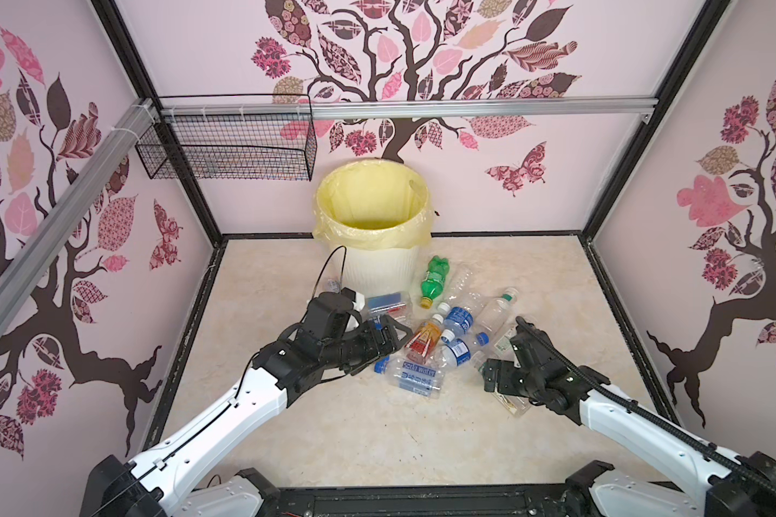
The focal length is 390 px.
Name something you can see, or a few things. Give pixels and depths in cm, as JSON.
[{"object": "black wire mesh basket", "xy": [157, 167], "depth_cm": 90.0}, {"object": "soda water labelled bottle", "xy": [418, 379], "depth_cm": 87.4}, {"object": "clear unlabelled crumpled bottle", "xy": [460, 287], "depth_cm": 104.7}, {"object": "yellow plastic bin liner", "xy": [363, 204], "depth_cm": 107.9}, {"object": "green bottle near bin", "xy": [437, 269], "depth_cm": 109.3}]
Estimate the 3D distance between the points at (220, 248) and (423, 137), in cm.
71.5
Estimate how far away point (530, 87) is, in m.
0.937
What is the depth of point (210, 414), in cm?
47.2
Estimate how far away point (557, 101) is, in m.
0.954
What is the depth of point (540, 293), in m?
1.101
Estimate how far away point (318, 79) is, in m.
0.909
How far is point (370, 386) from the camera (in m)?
0.923
